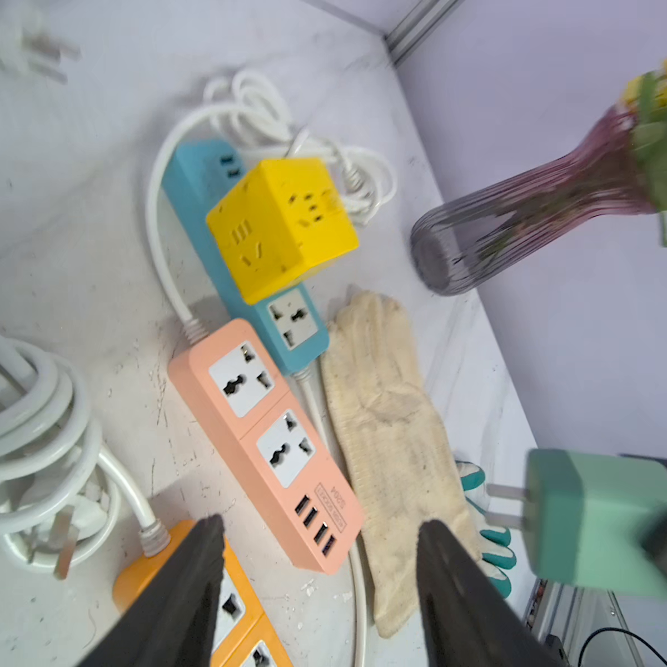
### Looking at the gripper, is the plug at (598, 519) off to its left or its right?
Right for the plug at (598, 519).

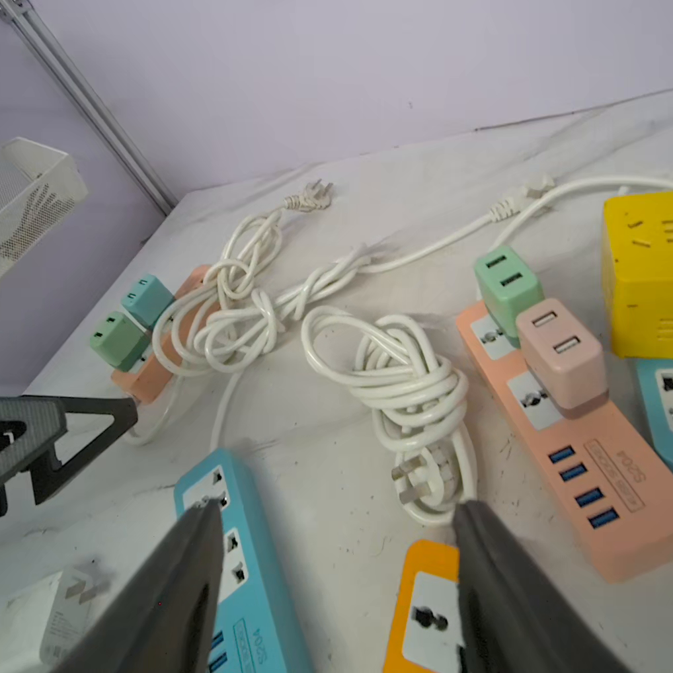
### Looking at the gripper, is the pink power strip at (597, 476) off to its left or its right?
Right for the pink power strip at (597, 476).

